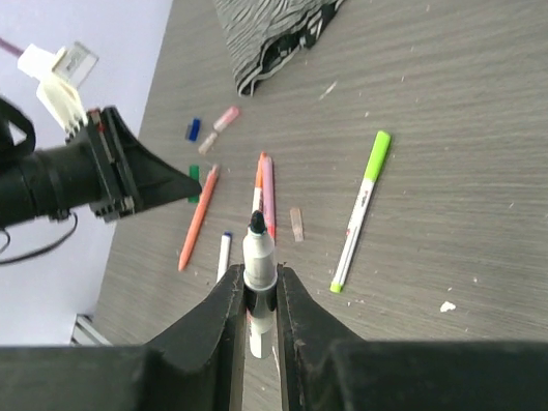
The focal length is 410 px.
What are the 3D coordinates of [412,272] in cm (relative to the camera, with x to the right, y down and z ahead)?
(10.6, 5.2, 31.1)

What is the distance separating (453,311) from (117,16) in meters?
0.739

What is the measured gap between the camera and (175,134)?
62.7 cm

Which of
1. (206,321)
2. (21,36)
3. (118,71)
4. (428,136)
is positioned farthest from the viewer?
(118,71)

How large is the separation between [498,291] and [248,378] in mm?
251

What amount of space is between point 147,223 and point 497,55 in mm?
503

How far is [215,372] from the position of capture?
0.065 m

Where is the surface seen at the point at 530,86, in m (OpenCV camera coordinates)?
(0.176, -0.082, 0.285)

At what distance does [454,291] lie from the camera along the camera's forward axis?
0.940ft

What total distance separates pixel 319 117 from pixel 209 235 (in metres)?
0.199

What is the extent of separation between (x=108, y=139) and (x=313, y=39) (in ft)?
0.786

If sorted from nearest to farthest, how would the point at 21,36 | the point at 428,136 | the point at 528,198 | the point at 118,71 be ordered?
the point at 528,198
the point at 428,136
the point at 21,36
the point at 118,71

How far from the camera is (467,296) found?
27.9cm

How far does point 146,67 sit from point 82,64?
45.2cm

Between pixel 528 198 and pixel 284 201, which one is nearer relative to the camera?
pixel 528 198

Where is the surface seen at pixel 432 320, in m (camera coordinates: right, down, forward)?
(0.115, 0.083, 0.292)

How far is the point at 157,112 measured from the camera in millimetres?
690

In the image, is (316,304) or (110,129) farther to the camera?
(110,129)

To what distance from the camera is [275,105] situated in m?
0.475

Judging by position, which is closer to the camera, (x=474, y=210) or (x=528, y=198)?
(x=528, y=198)

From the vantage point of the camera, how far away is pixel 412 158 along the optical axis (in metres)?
0.334

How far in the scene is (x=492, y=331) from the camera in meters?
0.263

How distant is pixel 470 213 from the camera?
0.292 meters
